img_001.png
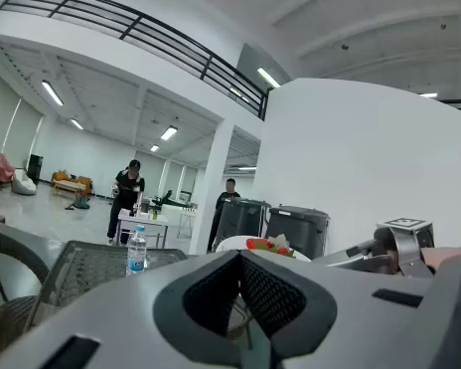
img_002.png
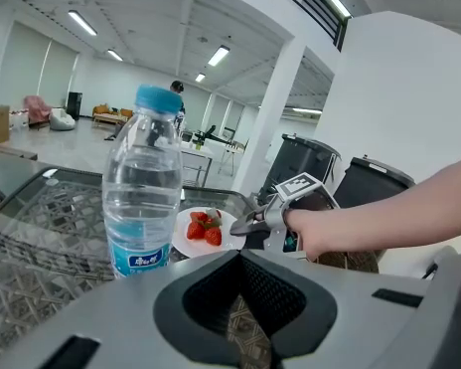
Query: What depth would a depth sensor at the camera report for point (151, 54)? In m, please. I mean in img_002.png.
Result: 3.07 m
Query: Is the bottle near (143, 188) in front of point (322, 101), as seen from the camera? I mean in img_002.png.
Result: yes
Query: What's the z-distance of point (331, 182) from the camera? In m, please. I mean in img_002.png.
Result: 1.46 m
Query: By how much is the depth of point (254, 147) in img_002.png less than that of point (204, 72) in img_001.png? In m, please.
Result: 0.38 m
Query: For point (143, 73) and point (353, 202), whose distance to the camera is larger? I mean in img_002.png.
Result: point (143, 73)
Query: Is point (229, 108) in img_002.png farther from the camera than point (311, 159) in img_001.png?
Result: yes
